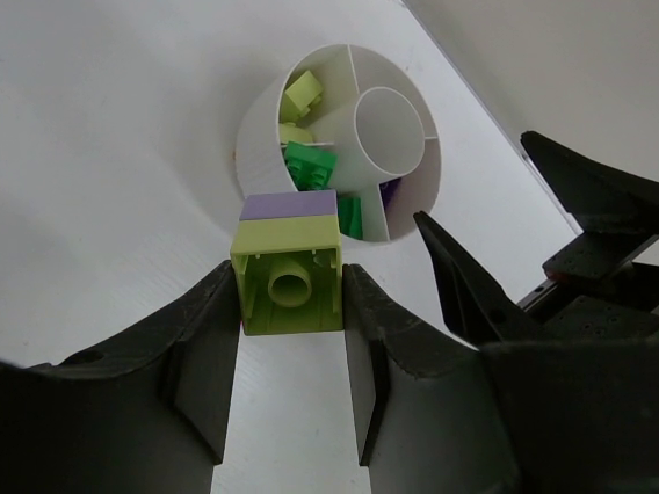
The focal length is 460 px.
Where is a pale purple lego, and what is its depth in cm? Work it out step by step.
Position in the image: (313, 203)
Edges: (243, 208), (336, 201)
Size in pixels = √((336 − 243)² + (208 − 201)²) = 93 px
Actual size ≈ 3.1 cm
Depth = focal length × actual size / size in pixels = 460 × 3.1 / 93 = 15.3 cm
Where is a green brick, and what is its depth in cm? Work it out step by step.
Position in the image: (285, 259)
Edges: (284, 218), (291, 332)
Size in pixels = √((291 − 284)² + (332 − 218)²) = 114 px
Actual size ≈ 3.6 cm
Depth = focal length × actual size / size in pixels = 460 × 3.6 / 114 = 14.5 cm
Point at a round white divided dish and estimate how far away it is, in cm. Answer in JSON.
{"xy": [373, 120], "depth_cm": 33.4}
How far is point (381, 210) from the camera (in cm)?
32.2
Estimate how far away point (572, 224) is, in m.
0.62
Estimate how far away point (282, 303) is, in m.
0.14
